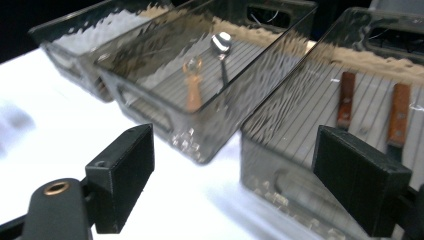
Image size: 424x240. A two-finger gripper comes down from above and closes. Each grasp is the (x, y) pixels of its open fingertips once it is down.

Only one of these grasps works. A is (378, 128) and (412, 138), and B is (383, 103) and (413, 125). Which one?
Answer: A

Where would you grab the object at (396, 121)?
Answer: [[378, 109], [418, 119]]

